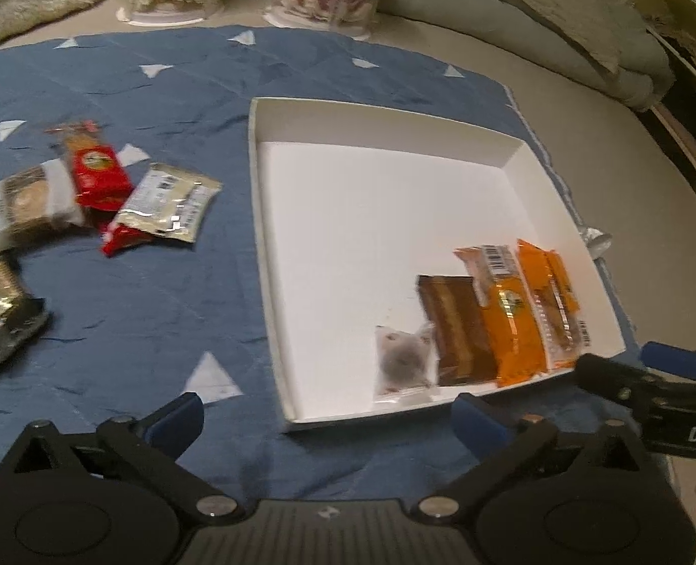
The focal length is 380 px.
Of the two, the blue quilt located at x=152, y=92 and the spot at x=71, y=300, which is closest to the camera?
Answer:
the spot at x=71, y=300
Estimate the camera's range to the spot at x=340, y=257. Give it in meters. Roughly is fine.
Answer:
0.29 m
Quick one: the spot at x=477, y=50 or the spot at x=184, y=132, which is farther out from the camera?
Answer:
the spot at x=477, y=50
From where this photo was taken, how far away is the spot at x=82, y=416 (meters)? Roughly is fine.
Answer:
0.18 m
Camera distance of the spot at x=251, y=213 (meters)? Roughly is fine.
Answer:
0.29 m
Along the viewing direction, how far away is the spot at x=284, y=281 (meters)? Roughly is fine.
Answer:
0.27 m
